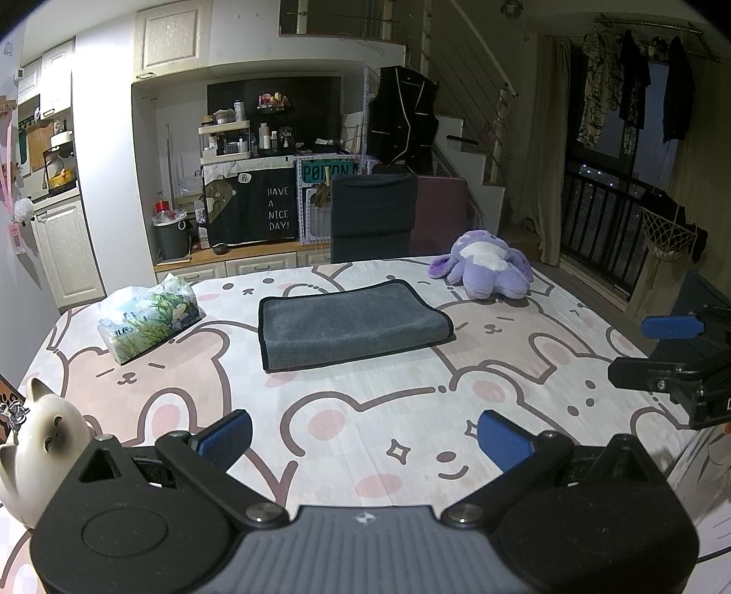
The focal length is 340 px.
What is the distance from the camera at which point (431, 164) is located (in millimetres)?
2115

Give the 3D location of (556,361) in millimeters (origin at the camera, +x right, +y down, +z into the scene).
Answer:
(330, 48, 519)

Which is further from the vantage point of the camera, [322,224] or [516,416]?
[322,224]

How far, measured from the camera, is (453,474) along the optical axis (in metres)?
0.35

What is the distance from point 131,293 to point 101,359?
5.12 inches

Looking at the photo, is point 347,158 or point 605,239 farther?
point 605,239

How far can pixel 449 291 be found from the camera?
70.0 centimetres

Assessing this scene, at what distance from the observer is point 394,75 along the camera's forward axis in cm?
167.1

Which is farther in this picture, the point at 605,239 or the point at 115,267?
the point at 605,239

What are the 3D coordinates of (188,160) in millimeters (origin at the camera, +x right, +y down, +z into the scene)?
(-1286, -1272, 2035)

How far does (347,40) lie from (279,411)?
2137mm

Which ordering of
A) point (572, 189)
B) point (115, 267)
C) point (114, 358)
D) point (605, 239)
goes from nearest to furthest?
point (114, 358)
point (115, 267)
point (605, 239)
point (572, 189)

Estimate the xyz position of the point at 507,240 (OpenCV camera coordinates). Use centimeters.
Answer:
(126.5, -81.8, 273.9)

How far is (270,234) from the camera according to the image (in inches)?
86.64

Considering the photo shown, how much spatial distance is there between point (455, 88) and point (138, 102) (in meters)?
2.11

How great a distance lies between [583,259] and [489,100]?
1.67 m

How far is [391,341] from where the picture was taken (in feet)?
1.69

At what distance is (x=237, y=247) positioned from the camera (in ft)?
7.17

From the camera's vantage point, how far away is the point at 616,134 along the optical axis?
1.91 m

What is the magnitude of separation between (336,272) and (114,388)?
1.680 feet

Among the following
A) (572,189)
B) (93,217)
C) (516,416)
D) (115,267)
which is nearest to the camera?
(516,416)

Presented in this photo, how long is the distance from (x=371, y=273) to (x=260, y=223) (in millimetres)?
1671

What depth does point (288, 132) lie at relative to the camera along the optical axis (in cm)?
190.1
